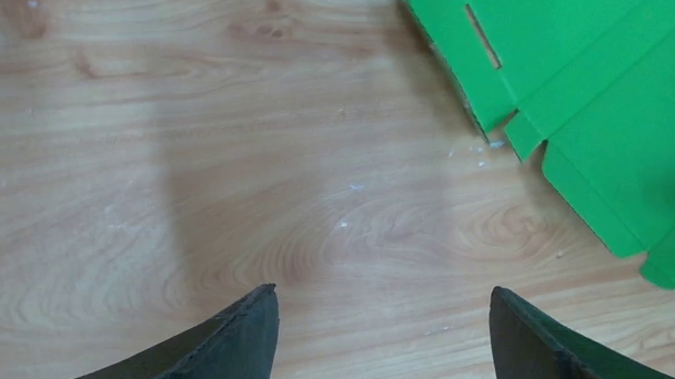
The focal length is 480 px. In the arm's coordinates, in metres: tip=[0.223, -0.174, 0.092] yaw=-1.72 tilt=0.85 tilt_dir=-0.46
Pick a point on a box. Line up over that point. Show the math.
Box: pixel (628, 103)
Where the gripper would land: (324, 261)
Error right in the image ≈ 0.163 m
Error up in the image ≈ 0.083 m
Image right, in the arm's axes = (cos(yaw), sin(yaw)) = (cos(-1.72), sin(-1.72)) = (-0.149, -0.989)
Image up, in the arm's axes = (-sin(yaw), cos(yaw)) = (0.989, -0.149)
Move = error right * image right + error up * image up = 0.163 * (-0.149, -0.989) + 0.083 * (0.989, -0.149) = (0.058, -0.174) m
Goal = tip + move = (0.223, -0.174) + (0.058, -0.174) = (0.281, -0.348) m
Length of the move = sqrt(0.058^2 + (-0.174)^2) = 0.183 m
Lined up before the move (within 0.02 m)? 0.183 >= 0.02, so no
